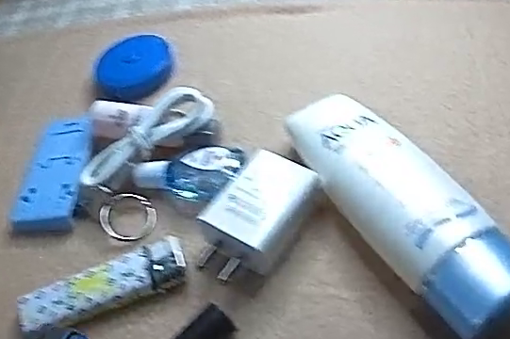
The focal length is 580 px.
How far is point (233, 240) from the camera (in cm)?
23.8
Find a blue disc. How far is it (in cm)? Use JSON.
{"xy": [134, 64], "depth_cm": 33.0}
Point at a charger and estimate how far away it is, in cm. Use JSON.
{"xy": [255, 215], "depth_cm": 24.2}
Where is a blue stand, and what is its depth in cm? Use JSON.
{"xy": [49, 174], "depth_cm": 28.5}
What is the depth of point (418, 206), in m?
0.235
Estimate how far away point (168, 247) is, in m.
0.249
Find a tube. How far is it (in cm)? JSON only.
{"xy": [410, 215], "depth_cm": 23.3}
